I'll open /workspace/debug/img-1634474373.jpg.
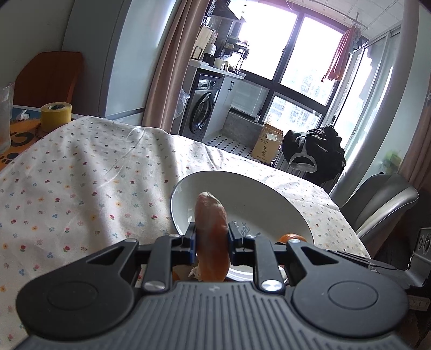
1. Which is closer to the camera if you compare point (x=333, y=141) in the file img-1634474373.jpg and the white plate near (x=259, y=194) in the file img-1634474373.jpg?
the white plate near (x=259, y=194) in the file img-1634474373.jpg
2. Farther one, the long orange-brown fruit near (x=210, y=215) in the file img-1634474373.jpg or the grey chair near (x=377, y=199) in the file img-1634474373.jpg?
the grey chair
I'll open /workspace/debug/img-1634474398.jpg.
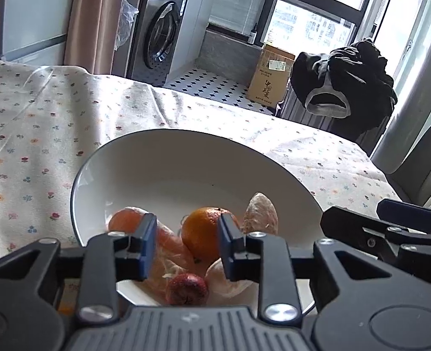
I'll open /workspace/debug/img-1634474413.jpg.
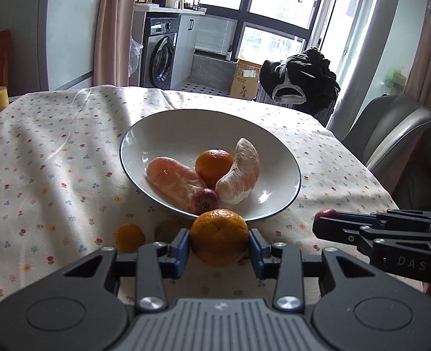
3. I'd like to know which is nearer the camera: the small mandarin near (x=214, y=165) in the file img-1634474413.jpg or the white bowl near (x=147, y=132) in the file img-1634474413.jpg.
the small mandarin
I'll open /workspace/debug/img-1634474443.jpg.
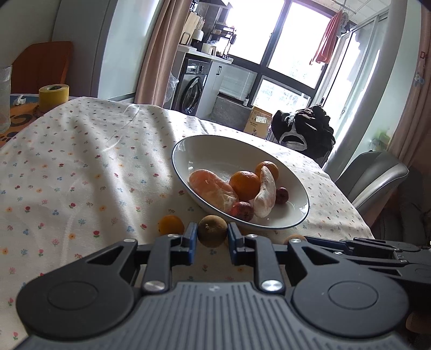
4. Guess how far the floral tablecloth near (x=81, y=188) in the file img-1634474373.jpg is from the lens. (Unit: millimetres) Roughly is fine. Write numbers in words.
two hundred thirty-four millimetres
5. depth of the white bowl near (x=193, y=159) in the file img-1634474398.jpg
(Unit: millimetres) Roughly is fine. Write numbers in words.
three hundred two millimetres
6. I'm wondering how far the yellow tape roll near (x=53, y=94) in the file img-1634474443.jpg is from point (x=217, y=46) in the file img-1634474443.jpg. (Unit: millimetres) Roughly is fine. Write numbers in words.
two thousand six hundred eight millimetres
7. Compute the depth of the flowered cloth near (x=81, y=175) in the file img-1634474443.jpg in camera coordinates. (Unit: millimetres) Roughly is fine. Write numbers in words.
two hundred thirteen millimetres
